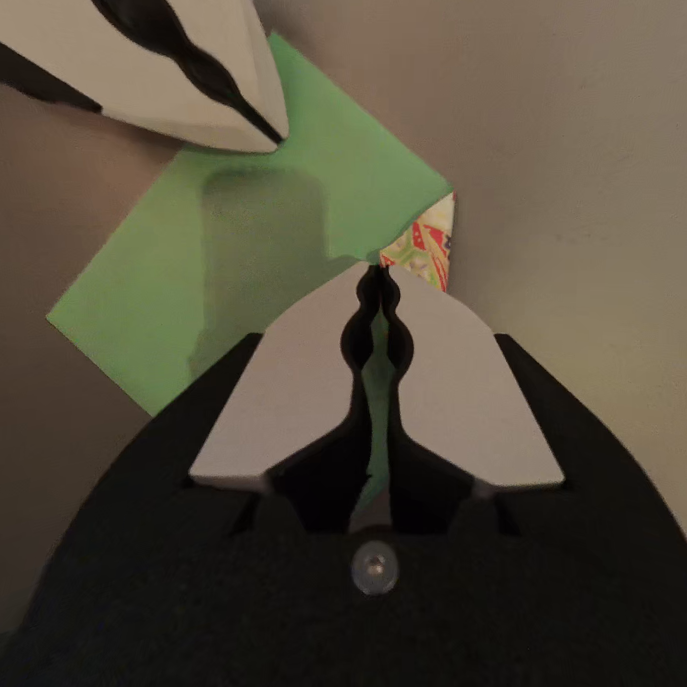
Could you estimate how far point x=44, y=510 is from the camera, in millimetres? ~193 millimetres
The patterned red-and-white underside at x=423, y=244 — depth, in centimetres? ~13.7 centimetres
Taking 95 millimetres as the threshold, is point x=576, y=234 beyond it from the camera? yes
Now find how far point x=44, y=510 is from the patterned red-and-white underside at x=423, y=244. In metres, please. ~0.200 metres
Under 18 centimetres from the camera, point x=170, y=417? yes
